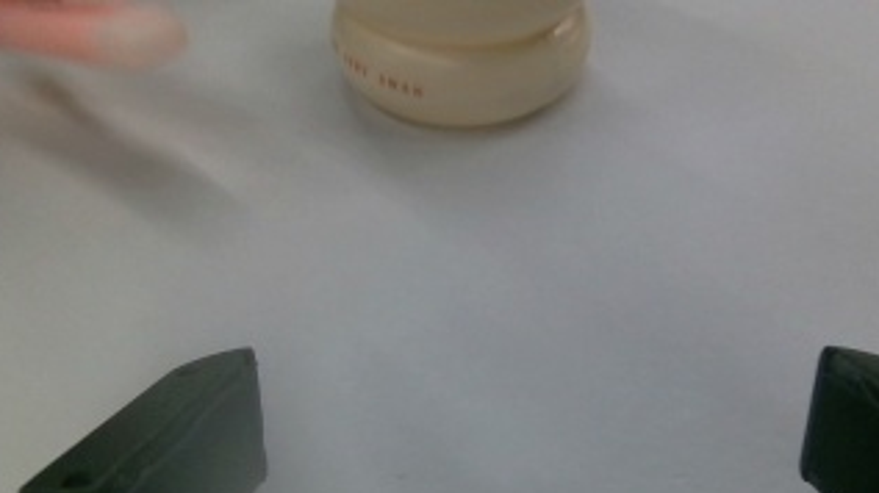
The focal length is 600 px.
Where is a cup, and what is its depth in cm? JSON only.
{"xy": [461, 65], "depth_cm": 20.3}
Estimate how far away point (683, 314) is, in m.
0.175
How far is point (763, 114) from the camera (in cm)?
23.6
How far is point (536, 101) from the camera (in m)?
0.222
